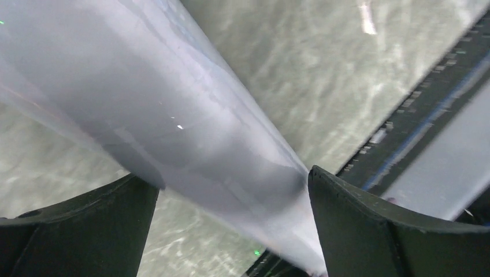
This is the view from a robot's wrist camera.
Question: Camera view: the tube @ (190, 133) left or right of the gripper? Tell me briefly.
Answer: Left, as far as I can tell.

